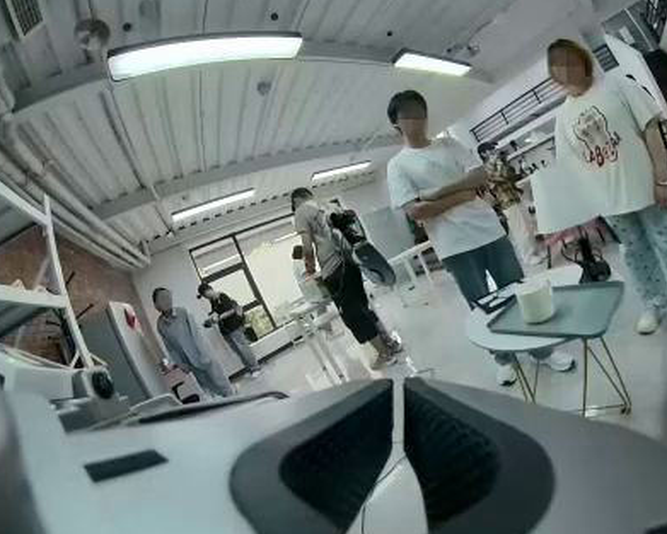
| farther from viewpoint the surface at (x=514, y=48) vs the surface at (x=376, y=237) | The surface at (x=376, y=237) |
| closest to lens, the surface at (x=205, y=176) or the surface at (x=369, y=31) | The surface at (x=369, y=31) |
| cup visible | Yes |
